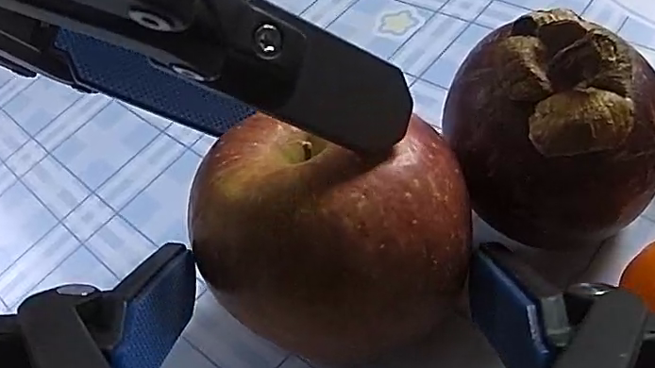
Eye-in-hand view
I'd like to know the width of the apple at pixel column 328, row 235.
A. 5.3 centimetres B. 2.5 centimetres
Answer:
A
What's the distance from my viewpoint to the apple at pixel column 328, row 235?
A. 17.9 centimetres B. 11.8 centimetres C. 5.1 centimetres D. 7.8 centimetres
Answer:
B
